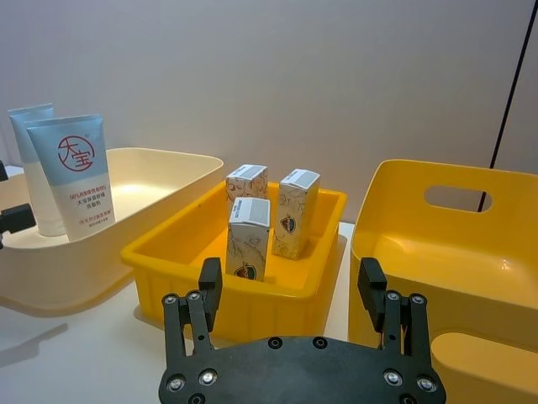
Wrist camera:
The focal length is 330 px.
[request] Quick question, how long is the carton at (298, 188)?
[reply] It's 112 millimetres long.
